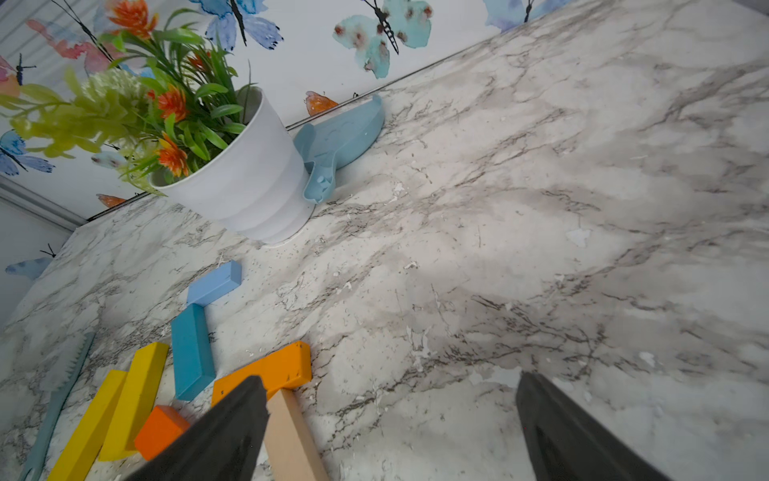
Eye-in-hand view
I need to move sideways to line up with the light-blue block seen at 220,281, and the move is 7.3 in to the left.
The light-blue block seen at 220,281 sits 11.7 in from the camera.
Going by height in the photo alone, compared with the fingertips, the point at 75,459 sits lower.
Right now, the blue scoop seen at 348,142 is 11.0 in from the gripper tips.
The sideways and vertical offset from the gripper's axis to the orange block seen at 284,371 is 3.2 in to the left and 3.7 in down.
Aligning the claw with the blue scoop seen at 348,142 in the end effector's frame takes 1.9 in to the left and 1.6 in up.
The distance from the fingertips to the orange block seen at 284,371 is 5.9 in.
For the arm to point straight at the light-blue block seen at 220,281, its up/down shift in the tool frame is 3.3 in down.
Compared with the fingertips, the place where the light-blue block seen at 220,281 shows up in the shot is higher.
